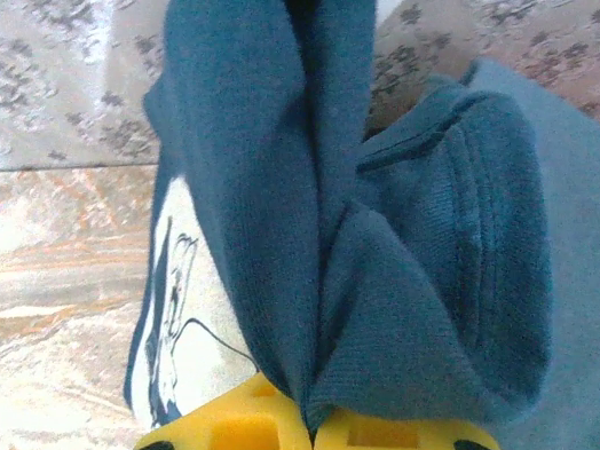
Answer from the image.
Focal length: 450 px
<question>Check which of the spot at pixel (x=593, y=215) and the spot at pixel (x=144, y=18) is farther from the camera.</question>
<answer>the spot at pixel (x=144, y=18)</answer>
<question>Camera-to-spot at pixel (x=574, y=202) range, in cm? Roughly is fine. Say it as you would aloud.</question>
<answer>eighteen centimetres</answer>
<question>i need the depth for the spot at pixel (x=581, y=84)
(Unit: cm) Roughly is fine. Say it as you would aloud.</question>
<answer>thirty-one centimetres</answer>
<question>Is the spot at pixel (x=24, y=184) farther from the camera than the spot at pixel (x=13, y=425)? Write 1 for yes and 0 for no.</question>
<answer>1</answer>
